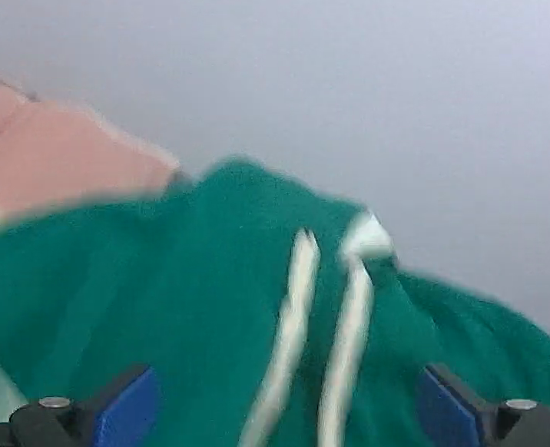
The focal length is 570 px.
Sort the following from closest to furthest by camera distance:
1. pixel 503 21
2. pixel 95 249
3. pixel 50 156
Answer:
pixel 95 249
pixel 50 156
pixel 503 21

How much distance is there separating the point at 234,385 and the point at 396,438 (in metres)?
0.122

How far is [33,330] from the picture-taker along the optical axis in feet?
0.916

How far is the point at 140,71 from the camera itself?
4.532 ft

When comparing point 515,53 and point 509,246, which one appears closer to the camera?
point 515,53

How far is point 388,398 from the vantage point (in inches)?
14.24

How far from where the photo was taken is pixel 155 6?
4.213 feet

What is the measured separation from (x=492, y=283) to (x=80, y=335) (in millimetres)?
1575

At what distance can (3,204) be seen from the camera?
1.181ft

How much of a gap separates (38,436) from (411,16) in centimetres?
133.9

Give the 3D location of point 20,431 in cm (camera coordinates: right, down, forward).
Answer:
(-4.3, 3.4, 8.5)

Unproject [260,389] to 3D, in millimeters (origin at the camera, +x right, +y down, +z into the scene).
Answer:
(-8, 90, 305)

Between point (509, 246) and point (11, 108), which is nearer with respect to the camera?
point (11, 108)

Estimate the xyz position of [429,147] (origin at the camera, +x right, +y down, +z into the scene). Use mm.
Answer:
(394, -197, 1442)

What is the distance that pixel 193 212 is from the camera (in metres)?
0.364

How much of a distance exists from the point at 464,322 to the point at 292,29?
1.035 metres

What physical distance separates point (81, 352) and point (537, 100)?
4.494 ft

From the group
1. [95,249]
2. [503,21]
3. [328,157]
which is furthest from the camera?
[328,157]

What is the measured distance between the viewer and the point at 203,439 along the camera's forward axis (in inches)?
10.67

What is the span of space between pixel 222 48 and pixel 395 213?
0.640 meters

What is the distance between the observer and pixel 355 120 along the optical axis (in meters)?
1.418

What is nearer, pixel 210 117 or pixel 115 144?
pixel 115 144

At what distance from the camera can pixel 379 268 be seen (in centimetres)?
42.8
